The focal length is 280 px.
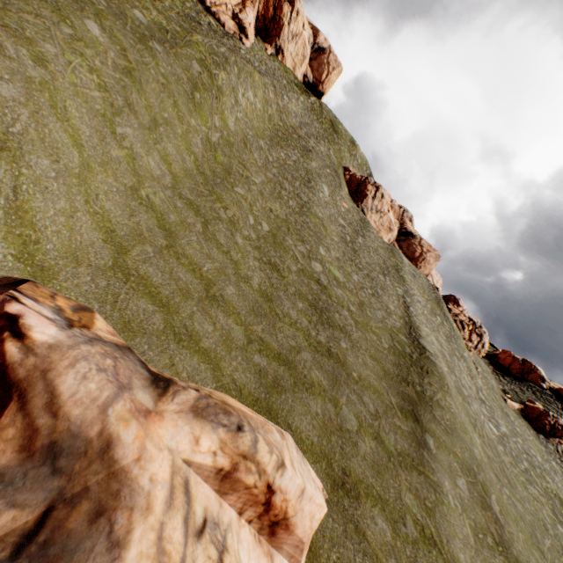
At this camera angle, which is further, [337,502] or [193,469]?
[337,502]

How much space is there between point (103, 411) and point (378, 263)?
35.1 m

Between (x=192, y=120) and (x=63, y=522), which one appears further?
(x=192, y=120)

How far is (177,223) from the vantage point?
15.0m

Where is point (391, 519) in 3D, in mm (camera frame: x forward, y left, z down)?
(11477, -4465, 9701)

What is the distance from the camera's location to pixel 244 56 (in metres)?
46.6

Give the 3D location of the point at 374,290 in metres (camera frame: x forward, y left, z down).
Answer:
(29.69, -9.79, 0.97)

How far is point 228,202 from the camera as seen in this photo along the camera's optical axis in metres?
20.4

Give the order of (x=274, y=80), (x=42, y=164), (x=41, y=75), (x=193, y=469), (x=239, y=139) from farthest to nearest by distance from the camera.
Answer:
(x=274, y=80), (x=239, y=139), (x=41, y=75), (x=42, y=164), (x=193, y=469)

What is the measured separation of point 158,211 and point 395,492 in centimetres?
1736

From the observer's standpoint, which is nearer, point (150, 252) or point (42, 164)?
point (42, 164)

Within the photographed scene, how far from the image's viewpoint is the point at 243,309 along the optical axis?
15.1 meters

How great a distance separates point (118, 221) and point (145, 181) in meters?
3.66

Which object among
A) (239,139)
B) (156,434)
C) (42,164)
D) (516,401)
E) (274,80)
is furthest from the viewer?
(274,80)

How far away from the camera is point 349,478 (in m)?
11.8

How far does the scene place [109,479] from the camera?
5023 millimetres

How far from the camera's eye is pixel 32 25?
11.4m

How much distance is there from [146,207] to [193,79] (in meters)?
14.9

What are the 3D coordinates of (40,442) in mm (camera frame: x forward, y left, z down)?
(4582, 3916, 2613)

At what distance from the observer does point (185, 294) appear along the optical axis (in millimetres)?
12719

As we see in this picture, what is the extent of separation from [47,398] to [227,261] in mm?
12259

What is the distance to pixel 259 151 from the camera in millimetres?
29641

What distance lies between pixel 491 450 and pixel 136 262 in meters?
29.9
